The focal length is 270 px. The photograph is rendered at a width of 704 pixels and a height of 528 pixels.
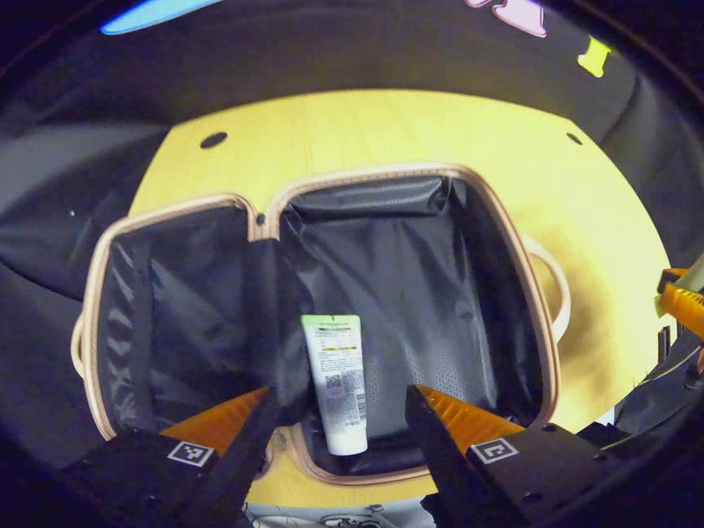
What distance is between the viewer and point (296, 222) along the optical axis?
25.5 centimetres

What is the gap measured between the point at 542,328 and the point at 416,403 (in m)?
0.147

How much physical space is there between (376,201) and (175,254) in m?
0.218

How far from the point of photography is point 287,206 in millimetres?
242

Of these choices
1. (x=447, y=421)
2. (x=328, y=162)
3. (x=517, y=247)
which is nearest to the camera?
(x=447, y=421)

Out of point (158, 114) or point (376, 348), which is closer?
point (376, 348)

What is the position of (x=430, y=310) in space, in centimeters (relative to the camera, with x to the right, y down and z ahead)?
(7.2, 4.8, 23.4)

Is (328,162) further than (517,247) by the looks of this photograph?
Yes

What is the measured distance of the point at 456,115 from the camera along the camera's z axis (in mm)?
396

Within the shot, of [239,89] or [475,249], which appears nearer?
[475,249]

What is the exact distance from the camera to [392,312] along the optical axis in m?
0.233

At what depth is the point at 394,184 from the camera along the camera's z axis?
0.243m

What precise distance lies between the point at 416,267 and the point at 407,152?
0.695 ft

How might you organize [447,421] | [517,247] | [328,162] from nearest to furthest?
[447,421], [517,247], [328,162]

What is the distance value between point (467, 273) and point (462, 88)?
0.519m

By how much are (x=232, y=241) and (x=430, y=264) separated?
0.634 feet

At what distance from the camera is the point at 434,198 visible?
10.13 inches

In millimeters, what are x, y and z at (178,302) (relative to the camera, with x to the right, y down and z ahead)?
(-172, 42, 221)

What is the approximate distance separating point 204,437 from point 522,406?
0.247 meters

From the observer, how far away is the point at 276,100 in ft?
1.360

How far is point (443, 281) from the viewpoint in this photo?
244mm

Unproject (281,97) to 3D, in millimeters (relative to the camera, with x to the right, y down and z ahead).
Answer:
(-138, -384, 421)

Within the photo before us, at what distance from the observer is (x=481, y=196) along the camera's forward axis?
0.241m
